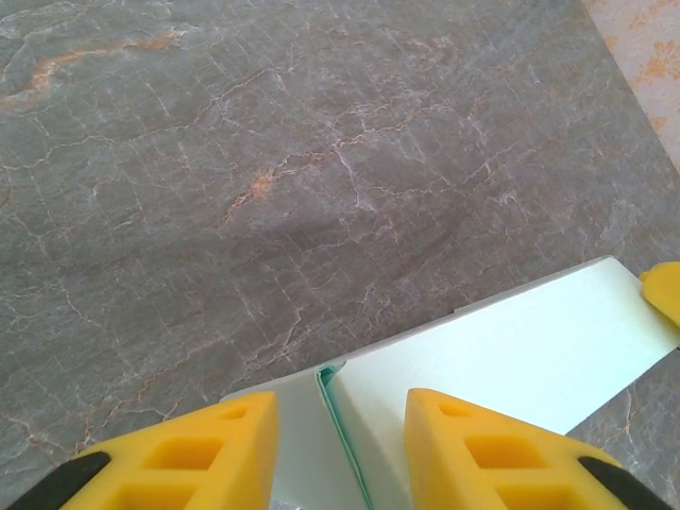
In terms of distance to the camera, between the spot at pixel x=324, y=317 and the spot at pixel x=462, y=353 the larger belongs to the spot at pixel x=324, y=317.
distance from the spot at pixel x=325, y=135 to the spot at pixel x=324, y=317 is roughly twelve centimetres
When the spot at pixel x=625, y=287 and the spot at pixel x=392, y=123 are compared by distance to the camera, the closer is the spot at pixel x=625, y=287.
